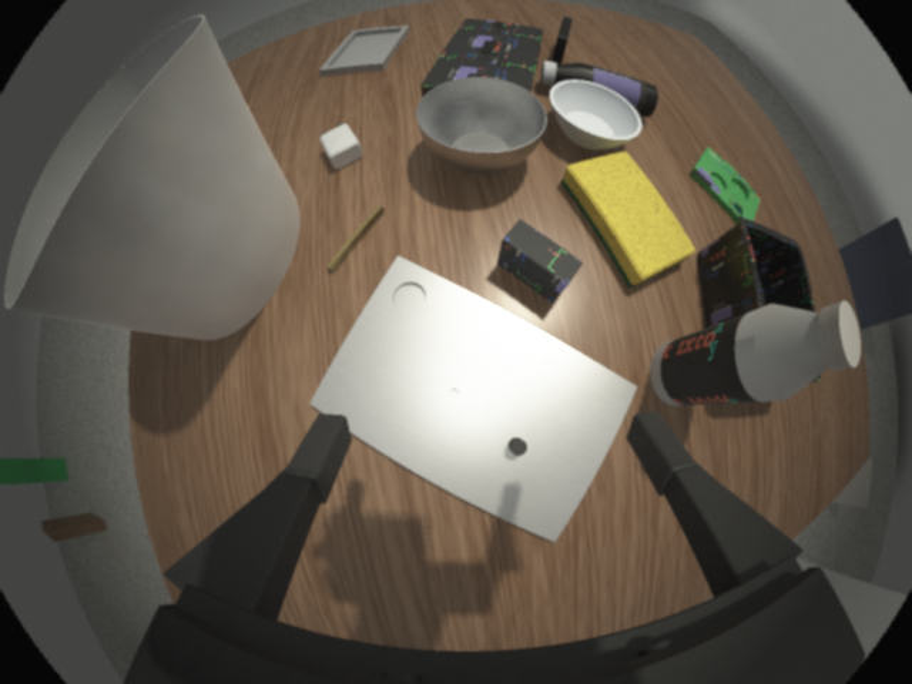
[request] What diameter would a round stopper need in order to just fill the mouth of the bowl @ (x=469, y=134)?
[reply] 4.0 inches
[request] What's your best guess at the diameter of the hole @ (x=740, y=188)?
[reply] 1.2 inches
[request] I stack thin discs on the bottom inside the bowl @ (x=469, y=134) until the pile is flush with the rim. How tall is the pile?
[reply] 2.0 inches
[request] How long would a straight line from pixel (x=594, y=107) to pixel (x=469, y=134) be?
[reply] 5.7 inches
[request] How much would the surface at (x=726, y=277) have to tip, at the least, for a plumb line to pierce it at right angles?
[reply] 90°
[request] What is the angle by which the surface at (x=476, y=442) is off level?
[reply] 0°
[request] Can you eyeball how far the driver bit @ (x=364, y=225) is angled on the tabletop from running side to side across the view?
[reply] 54°
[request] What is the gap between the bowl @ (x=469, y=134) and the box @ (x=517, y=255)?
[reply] 2.0 inches
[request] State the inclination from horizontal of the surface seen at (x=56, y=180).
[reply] 85°
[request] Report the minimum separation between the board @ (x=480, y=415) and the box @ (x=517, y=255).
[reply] 1.0 inches
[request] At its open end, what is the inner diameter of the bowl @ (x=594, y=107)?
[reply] 3.4 inches
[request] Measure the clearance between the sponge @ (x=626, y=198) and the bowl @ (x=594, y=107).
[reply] 0.3 inches
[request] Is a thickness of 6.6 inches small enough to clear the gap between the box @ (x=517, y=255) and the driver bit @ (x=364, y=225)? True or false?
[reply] False
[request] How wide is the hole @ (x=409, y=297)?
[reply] 1.0 inches
